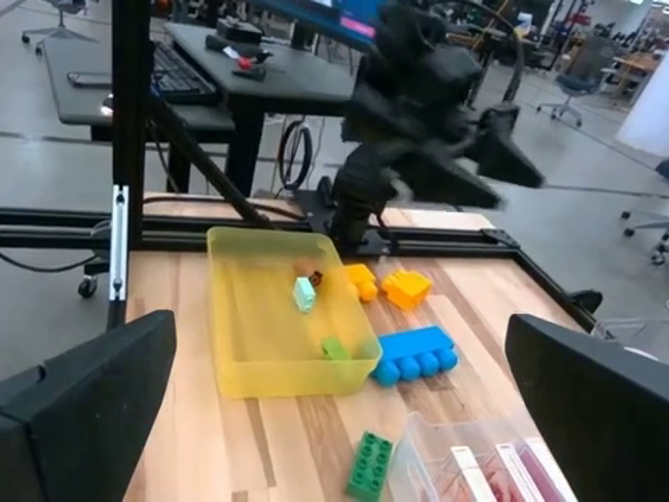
Not the pixel distance, the real one: how far is pixel (566, 35) from pixel (339, 25)? No need to be exact. Reply in plain English. That's roughly 519 centimeters.
Depth ordering question: pixel (213, 56) in front of pixel (416, 315) relative to the camera? no
Give the depth of pixel (339, 25) relative to the camera. No need to be exact. Reply in plain English. About 102 centimeters.
What is the depth value of pixel (588, 28)? No need to be exact. Reply in plain English. 517 centimeters from the camera.
Of the two, pixel (566, 35) and pixel (417, 320), which is closest to the camera? Reply in plain English. Pixel (417, 320).
how far is pixel (416, 315) from pixel (588, 28) in real life
No need to be exact. Reply in plain English. Just about 579 centimeters.
Camera distance of pixel (383, 233)? No need to be exact. Reply in plain English. About 85 centimeters from the camera.
